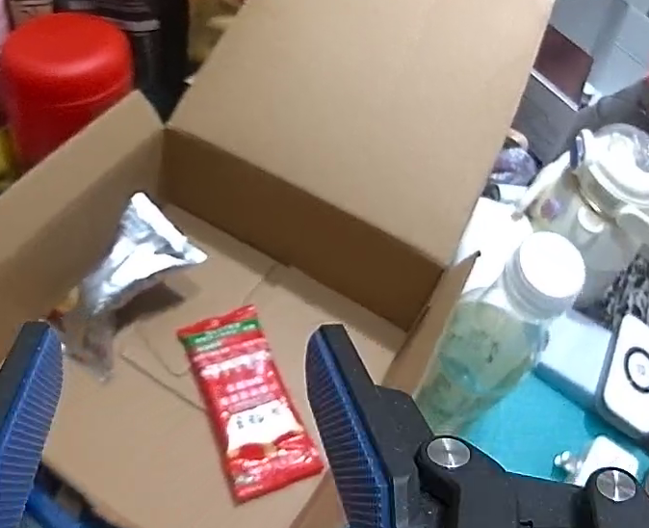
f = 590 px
Of the surface at (x=612, y=300) and the surface at (x=8, y=467), the one farther from the camera is the surface at (x=612, y=300).
The camera is separated from the surface at (x=91, y=122) by 370 millimeters.
The distance between the lens and the surface at (x=142, y=83) is 476 millimeters.
Weighing the surface at (x=640, y=108) against the surface at (x=490, y=30) for camera distance, the nearer is the surface at (x=490, y=30).
The surface at (x=330, y=103) sits 411 millimeters from the camera.
